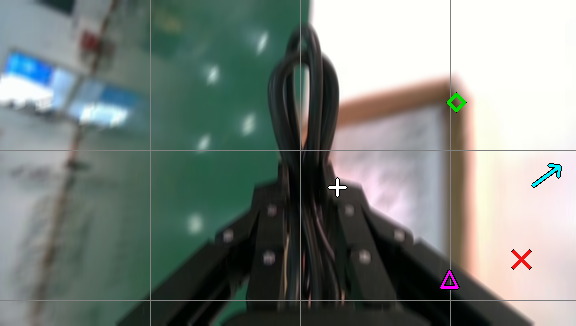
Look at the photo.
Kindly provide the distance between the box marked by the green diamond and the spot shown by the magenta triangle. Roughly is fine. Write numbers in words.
two hundred fifty-nine millimetres
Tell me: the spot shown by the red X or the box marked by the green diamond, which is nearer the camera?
the spot shown by the red X
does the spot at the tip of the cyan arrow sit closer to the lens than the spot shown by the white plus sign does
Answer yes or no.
no
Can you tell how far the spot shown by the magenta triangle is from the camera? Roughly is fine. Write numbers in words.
eighty-five millimetres
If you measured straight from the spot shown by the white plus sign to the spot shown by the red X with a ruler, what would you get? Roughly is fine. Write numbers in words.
two hundred three millimetres
